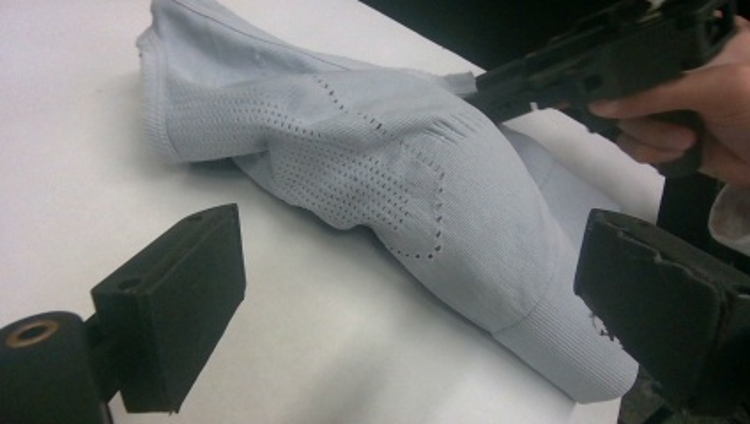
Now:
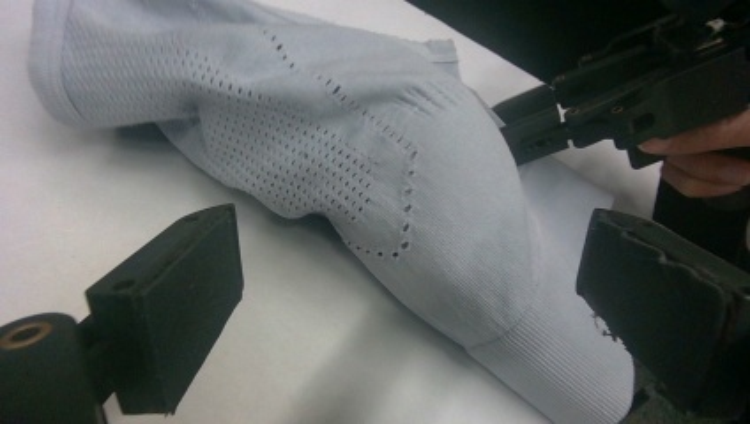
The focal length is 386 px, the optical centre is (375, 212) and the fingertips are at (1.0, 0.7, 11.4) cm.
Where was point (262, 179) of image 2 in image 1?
[320, 198]
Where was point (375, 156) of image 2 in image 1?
[411, 177]
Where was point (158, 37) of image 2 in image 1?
[238, 91]
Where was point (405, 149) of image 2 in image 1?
[435, 171]
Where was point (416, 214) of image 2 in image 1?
[446, 223]
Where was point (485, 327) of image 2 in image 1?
[506, 314]
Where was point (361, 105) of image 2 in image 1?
[398, 136]
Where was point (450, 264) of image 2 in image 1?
[475, 262]
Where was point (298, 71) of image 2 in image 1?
[347, 112]
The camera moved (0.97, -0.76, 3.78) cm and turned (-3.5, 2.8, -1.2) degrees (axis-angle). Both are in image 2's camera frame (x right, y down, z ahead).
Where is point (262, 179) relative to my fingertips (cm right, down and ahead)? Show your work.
Match in image 1: (320, 198)
Lens distortion: small
Without the rotation = (320, 198) rotated by (3.5, -2.8, 1.2) degrees = (301, 173)
Parallax in x = 301 − 262 = 39 px
Pixels from centre = 301 − 375 = -74 px
Depth = (focal length × move right − pixels from centre × move ahead) / parallax = (386 × 0.97 − (-74) × 3.78) / 39 = (374.42 − (-279.72)) / 39 = 654.14 / 39 = 16.8 cm
Right of the camera = (x − centre x) × depth / focal length = (262 − 375) × 16.8 / 386 = -4.9 cm
Down from the camera = (y − centre y) × depth / focal length = (179 − 212) × 16.8 / 386 = -1.4 cm
From the fingertips = (right, down, depth) − fingertips = (-4.9, -1.4, 16.8) − (1.0, 0.7, 11.4) = (-5.9, -2.1, 5.4) cm
Is that point where the fingertips would close? no
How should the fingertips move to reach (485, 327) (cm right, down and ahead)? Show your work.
Match in image 1: (506, 314)
Lens distortion: small
Without the rotation = (506, 314) rotated by (3.5, -2.8, 1.2) degrees = (482, 290)
Parallax in y = 290 − 327 = -37 px
Pixels from centre = 290 − 212 = 78 px
Depth = (focal length × move down − pixels from centre × move ahead) / parallax = (386 × (-0.76) − 78 × 3.78) / (-37) = (-293.36 − 294.84) / (-37) = -588.2 / (-37) = 15.9 cm
Right of the camera = (x − centre x) × depth / focal length = (485 − 375) × 15.9 / 386 = 4.5 cm
Down from the camera = (y − centre y) × depth / focal length = (327 − 212) × 15.9 / 386 = 4.7 cm
From the fingertips = (right, down, depth) − fingertips = (4.5, 4.7, 15.9) − (1.0, 0.7, 11.4) = (3.5, 4.0, 4.5) cm
Is that point where the fingertips would close? no
